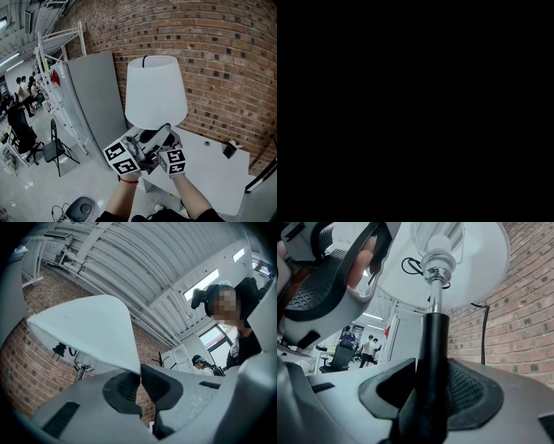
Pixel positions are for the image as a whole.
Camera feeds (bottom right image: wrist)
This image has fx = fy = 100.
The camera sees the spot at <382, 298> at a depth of 339 centimeters.
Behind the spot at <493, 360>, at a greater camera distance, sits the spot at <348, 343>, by 185 centimeters.
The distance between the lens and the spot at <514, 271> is 34 centimeters.
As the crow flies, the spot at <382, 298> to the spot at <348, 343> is 194 centimeters.
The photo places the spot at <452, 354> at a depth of 92 centimeters.
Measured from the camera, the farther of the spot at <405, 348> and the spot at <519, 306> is the spot at <405, 348>.
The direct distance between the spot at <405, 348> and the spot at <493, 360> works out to 69 centimeters.
